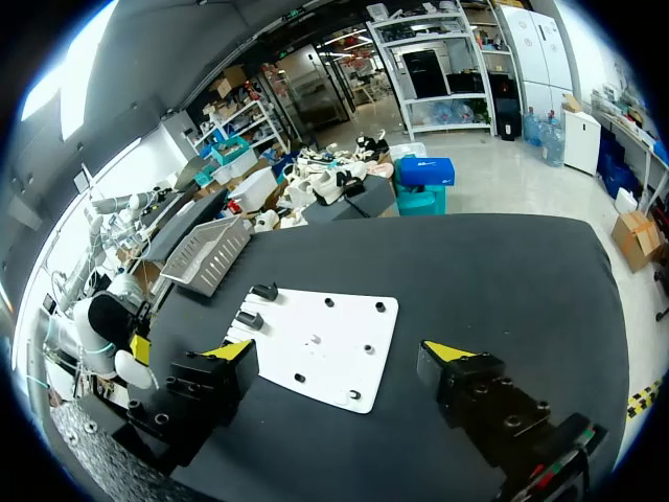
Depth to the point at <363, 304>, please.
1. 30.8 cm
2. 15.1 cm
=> 1.
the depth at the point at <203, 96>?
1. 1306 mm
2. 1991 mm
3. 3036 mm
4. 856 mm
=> 3.
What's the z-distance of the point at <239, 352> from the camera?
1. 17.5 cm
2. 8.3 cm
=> 2.
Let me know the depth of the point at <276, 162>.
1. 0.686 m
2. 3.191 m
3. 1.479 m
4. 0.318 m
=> 2.
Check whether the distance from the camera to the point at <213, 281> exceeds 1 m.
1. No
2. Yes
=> 1.
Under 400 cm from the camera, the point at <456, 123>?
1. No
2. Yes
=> 2.
